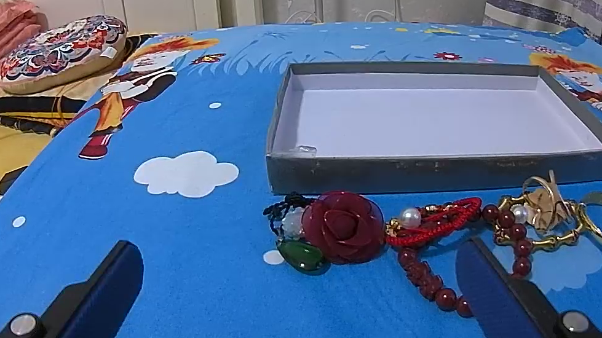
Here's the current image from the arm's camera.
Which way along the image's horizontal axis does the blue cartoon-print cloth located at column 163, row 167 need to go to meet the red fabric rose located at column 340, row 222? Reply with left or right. Right.
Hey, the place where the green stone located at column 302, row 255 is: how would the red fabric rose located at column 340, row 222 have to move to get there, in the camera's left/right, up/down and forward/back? Left by 2.1 cm; down by 2.0 cm; forward by 0.2 cm.
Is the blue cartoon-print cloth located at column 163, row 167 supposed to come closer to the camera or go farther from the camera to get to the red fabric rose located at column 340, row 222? Closer.
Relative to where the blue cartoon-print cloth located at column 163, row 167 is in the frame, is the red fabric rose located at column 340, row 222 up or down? Down.
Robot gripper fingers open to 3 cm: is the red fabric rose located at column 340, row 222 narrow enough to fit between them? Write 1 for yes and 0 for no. 0
